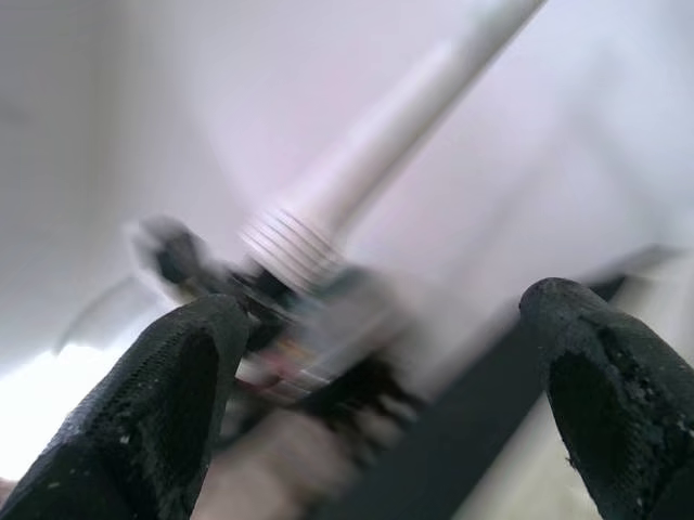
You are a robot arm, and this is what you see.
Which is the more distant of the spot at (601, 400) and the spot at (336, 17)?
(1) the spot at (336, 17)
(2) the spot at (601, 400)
1
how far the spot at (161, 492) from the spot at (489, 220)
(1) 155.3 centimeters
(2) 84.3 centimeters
2
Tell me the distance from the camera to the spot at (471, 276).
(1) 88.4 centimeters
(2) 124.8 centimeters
1
